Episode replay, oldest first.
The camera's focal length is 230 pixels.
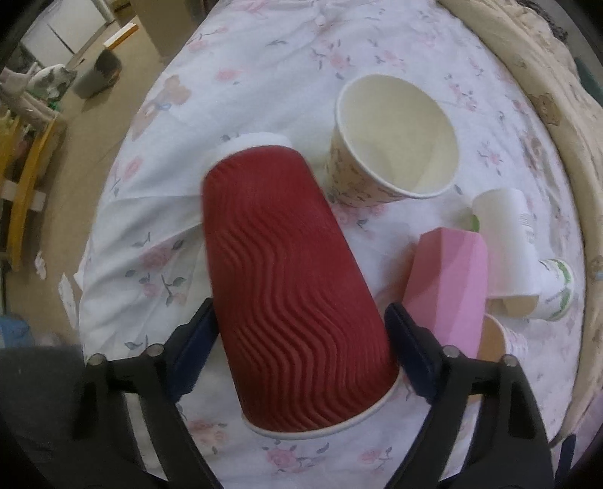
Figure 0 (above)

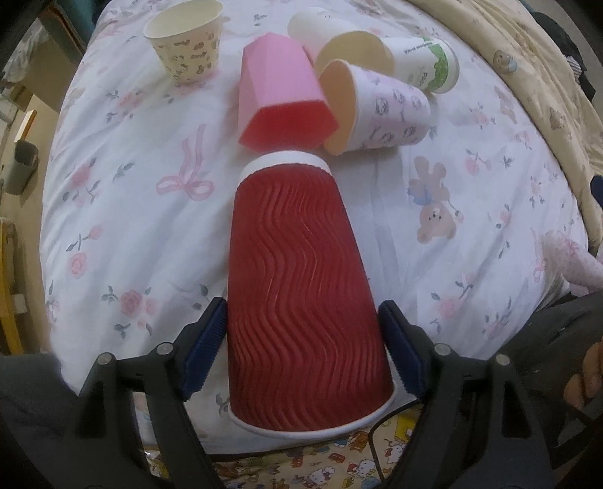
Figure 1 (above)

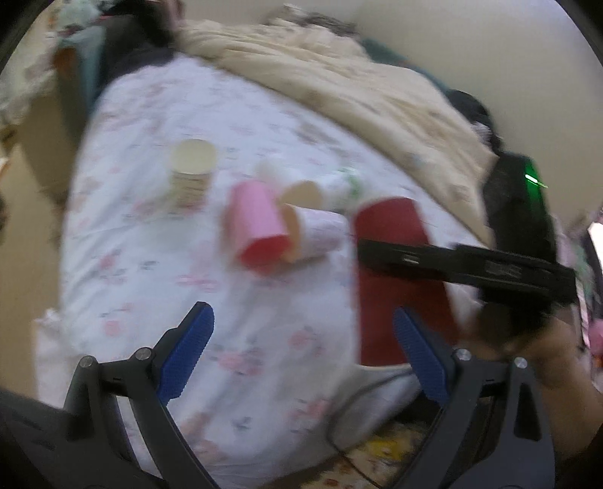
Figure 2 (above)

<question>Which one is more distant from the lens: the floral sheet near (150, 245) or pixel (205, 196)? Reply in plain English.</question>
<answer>The farther one is pixel (205, 196).</answer>
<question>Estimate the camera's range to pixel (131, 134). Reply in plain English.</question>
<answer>30.4 cm from the camera.</answer>
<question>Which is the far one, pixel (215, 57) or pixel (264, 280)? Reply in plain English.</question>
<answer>Looks like pixel (215, 57).</answer>
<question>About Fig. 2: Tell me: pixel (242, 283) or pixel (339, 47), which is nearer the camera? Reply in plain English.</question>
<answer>Going with pixel (242, 283).</answer>
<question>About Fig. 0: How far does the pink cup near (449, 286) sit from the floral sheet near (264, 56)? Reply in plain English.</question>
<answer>About 22.6 cm, straight-line.</answer>
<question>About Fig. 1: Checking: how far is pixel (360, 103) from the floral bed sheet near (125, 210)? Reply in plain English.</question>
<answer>Straight line: 18.2 cm.</answer>
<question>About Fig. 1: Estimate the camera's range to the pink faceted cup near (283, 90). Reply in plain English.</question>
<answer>The depth is 11.4 cm.</answer>
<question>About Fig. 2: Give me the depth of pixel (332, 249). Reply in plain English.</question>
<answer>That's 29.4 cm.</answer>
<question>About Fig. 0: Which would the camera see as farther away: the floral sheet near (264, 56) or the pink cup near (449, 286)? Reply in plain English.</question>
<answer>The floral sheet is more distant.</answer>
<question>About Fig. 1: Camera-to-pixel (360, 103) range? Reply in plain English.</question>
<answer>Somewhere near 11.4 cm.</answer>
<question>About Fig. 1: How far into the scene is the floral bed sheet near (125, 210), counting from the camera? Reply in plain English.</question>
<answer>I'd estimate 14.0 cm.</answer>
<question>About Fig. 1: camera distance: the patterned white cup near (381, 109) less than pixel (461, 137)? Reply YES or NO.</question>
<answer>YES.</answer>
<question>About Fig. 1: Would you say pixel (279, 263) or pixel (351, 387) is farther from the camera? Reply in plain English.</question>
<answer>Pixel (279, 263) is further away.</answer>
